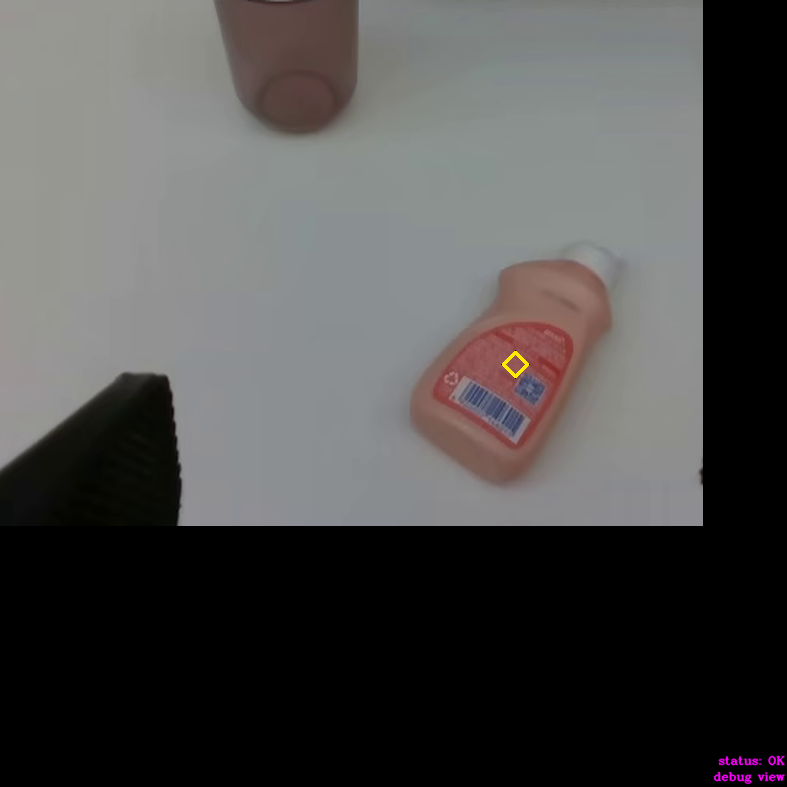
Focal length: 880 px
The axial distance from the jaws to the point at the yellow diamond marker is 20.1 centimeters.
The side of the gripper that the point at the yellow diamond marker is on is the right.
